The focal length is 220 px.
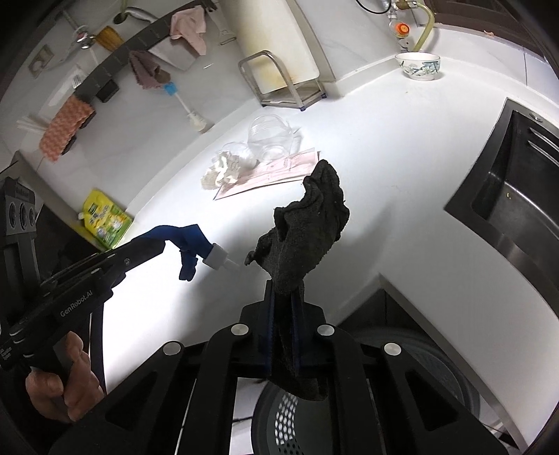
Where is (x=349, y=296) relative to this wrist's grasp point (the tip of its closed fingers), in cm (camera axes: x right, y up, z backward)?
(5.6, -1.2, -4.2)

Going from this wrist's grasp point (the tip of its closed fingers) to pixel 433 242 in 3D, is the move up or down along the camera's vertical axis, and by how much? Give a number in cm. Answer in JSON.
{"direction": "up", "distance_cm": 3.3}

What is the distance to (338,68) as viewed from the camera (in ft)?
1.170

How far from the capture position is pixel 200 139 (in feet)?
1.799

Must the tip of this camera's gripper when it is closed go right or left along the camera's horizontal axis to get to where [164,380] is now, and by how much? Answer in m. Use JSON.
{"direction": "left", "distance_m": 0.037}

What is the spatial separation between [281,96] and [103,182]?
571mm

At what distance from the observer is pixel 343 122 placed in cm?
32.6

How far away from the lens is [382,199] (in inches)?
8.16

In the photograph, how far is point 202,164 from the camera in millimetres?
497

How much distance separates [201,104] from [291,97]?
255 millimetres

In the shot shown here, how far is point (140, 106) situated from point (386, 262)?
64.6cm

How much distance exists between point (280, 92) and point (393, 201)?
1.629ft

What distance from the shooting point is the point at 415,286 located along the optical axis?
0.483ft

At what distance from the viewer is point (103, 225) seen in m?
0.494

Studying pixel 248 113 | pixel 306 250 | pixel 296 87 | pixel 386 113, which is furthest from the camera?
pixel 248 113

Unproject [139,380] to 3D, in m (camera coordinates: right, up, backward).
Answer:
(-0.045, -0.045, -0.046)

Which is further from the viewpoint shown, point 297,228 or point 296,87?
point 296,87

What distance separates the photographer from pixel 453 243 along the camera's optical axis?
14.6 centimetres

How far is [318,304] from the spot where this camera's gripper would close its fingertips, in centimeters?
6.3

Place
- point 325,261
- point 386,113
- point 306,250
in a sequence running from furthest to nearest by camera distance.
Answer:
point 386,113 > point 325,261 > point 306,250

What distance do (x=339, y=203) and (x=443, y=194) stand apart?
0.157m

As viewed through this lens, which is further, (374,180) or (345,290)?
(374,180)

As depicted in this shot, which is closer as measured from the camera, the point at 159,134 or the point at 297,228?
the point at 297,228

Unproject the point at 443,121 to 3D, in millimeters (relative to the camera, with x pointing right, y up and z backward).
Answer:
(253, 182, -225)

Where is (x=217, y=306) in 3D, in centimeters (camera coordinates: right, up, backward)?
(-7.1, -7.6, -22.7)

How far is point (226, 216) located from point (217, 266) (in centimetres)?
14.7

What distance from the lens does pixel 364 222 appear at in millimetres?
203
